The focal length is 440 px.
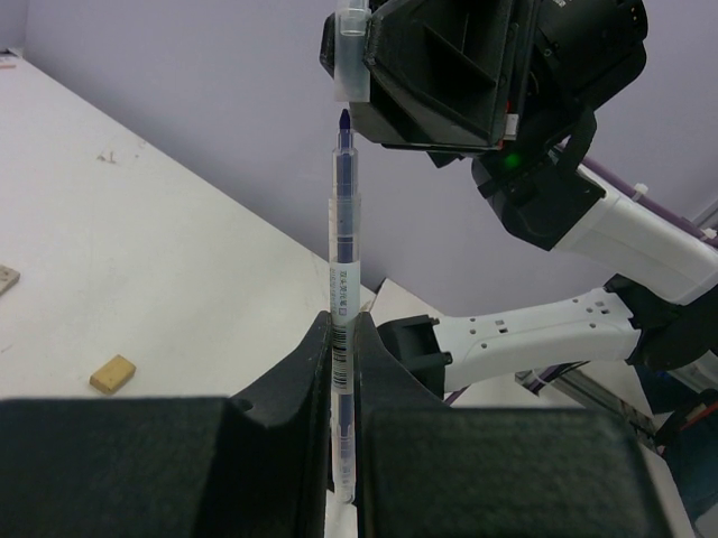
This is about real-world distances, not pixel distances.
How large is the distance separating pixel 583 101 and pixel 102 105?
0.771 meters

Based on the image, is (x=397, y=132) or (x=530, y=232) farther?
(x=530, y=232)

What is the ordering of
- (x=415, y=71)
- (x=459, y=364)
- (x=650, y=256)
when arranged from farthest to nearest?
(x=459, y=364) → (x=650, y=256) → (x=415, y=71)

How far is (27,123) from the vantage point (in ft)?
1.935

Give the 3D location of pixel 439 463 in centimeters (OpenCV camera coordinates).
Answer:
(0.5, 1.4, 3.3)

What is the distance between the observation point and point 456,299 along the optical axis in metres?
0.739

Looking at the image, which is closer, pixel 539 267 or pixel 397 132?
pixel 397 132

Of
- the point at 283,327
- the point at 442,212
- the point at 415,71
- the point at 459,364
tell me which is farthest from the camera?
the point at 442,212

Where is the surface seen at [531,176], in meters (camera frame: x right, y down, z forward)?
(0.105, -0.061, 0.276)

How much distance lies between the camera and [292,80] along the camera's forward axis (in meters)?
0.643

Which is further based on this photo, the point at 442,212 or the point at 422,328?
the point at 442,212

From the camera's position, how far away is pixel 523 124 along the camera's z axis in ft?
0.924

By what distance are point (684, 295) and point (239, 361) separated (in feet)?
1.446

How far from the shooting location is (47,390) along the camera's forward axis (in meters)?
0.366

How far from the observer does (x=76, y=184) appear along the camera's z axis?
1.823 feet

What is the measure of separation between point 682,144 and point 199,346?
63.9 cm

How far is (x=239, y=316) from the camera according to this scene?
536 mm

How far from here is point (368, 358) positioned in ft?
0.334

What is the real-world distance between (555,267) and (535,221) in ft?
1.374

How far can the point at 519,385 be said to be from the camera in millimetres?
727

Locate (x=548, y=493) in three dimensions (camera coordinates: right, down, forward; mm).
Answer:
(13, 16, 31)

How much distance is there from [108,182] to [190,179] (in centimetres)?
12.6

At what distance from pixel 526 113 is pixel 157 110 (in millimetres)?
647
